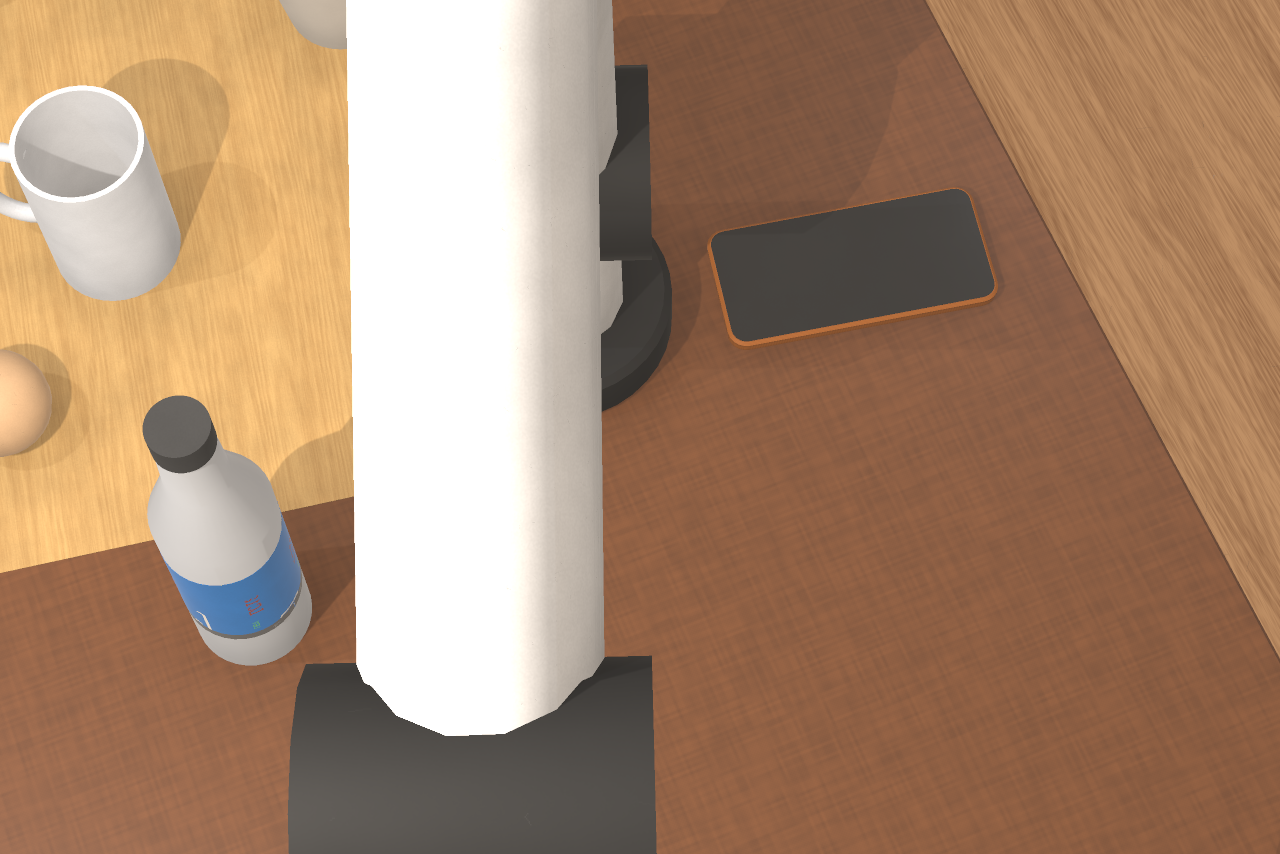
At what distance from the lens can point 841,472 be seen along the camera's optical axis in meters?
1.372

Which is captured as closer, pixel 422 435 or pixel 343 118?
pixel 422 435

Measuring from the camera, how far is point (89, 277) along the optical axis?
1395mm

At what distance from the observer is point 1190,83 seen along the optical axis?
2527 mm

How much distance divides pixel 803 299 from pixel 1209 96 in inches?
48.61

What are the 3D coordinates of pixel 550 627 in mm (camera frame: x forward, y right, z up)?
(733, -25, -57)

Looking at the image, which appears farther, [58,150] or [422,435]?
[58,150]

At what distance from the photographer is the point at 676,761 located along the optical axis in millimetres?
1307

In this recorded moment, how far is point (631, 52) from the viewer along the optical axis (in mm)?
1481

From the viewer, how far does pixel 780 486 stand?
1.369m

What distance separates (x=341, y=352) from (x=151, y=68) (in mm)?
215

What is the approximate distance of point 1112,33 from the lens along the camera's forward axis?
2.552 metres

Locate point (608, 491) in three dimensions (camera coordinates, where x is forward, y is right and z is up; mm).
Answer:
(1369, -17, -34)

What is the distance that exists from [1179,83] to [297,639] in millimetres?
1456

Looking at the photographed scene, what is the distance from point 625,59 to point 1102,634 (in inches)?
16.78

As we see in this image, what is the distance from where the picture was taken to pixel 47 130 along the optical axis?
4.476 feet

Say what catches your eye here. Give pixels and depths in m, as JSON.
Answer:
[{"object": "phone", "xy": [851, 268], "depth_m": 1.412}]

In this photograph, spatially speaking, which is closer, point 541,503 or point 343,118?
point 541,503
